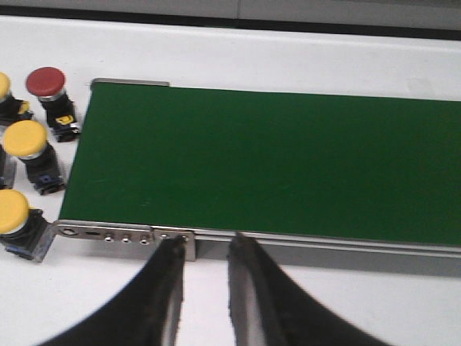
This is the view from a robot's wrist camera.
- camera range to the red button at x=44, y=81: 0.38m.
- required jaw opening for the red button at x=44, y=81: 0.04m.
- the green conveyor belt at x=332, y=166 to the red button at x=44, y=81 dist: 0.28m.
- the green conveyor belt depth estimate: 0.35m.
